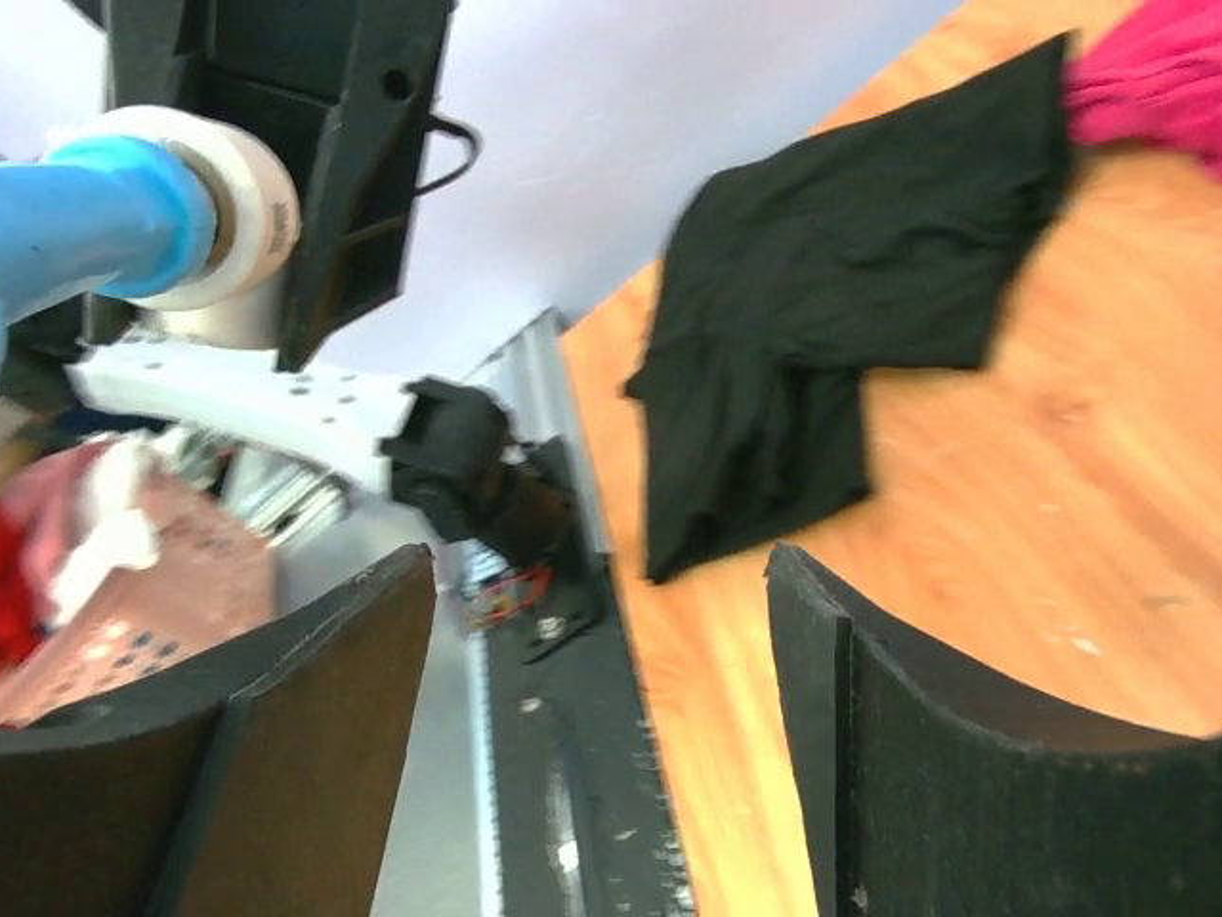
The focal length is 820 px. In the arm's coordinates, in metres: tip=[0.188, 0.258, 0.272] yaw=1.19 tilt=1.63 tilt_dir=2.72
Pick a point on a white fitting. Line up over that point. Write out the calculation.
White fitting: at (254, 220)
Where the gripper would land: (1014, 912)
Gap right in the image ~ -0.032 m
Gap up in the image ~ 0.050 m
Image right, in the arm's axes = (cos(yaw), sin(yaw)) = (cos(1.19), sin(1.19)) = (0.372, 0.928)
Image up, in the arm's axes = (-sin(yaw), cos(yaw)) = (-0.928, 0.372)
Move = gap right * image right + gap up * image up = -0.032 * (0.372, 0.928) + 0.050 * (-0.928, 0.372) = (-0.058, -0.011) m
Goal = tip + move = (0.188, 0.258) + (-0.058, -0.011) = (0.130, 0.247) m
Length of the move = sqrt((-0.058)**2 + (-0.011)**2) = 0.059 m
Lined up already (within 0.02 m)? 0.059 >= 0.02, so no
